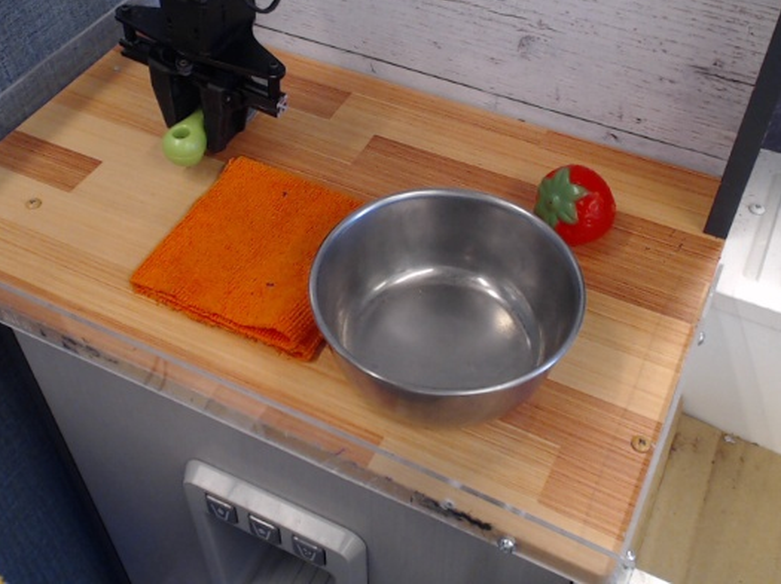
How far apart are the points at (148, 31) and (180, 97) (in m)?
0.043
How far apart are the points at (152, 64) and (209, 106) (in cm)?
3.7
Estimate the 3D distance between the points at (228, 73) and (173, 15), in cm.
4.0
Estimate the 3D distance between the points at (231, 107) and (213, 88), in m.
0.014
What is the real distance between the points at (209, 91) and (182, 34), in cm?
3.2
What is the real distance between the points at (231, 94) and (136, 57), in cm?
6.6
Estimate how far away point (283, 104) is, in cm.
48.0
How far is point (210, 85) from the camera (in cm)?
47.7
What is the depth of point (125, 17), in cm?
48.1
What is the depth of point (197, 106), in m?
0.523
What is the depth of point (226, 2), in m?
0.458
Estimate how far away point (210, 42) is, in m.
0.458
